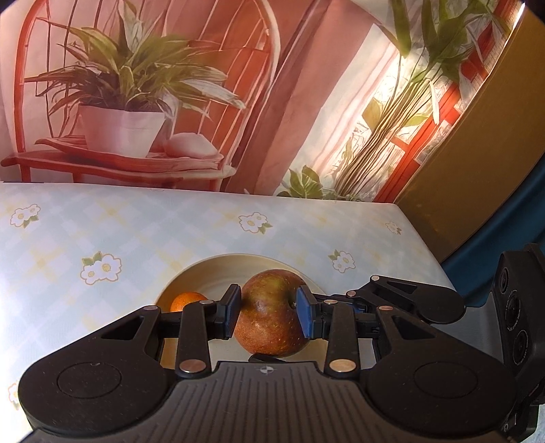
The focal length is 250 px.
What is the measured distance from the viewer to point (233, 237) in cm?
31.0

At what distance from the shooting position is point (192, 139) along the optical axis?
14.84 inches

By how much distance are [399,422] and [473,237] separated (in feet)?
2.910

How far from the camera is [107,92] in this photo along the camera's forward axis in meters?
0.266

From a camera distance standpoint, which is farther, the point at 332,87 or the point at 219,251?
the point at 332,87

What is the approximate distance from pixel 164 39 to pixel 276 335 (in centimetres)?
34.8

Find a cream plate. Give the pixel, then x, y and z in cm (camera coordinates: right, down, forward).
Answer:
[218,272], at (-4.8, 4.2, 24.6)

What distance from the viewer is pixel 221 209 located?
0.334m

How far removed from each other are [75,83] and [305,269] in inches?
16.25

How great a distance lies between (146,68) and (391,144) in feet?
1.681

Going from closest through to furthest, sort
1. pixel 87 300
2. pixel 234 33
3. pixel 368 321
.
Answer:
pixel 368 321, pixel 87 300, pixel 234 33

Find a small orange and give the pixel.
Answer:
(185,301)

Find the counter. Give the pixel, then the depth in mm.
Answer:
(102, 222), 247 mm

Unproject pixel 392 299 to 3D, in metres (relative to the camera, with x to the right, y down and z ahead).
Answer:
(0.099, 0.055, 0.178)

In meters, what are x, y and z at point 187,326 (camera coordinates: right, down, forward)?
(-0.027, 0.033, 0.079)

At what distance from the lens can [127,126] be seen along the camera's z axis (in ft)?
1.043

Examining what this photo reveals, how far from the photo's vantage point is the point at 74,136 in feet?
0.973

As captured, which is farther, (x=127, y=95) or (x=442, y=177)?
(x=442, y=177)

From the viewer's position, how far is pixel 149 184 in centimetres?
40.5

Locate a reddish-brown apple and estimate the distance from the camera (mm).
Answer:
(270, 312), 144 mm

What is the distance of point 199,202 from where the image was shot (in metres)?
0.329
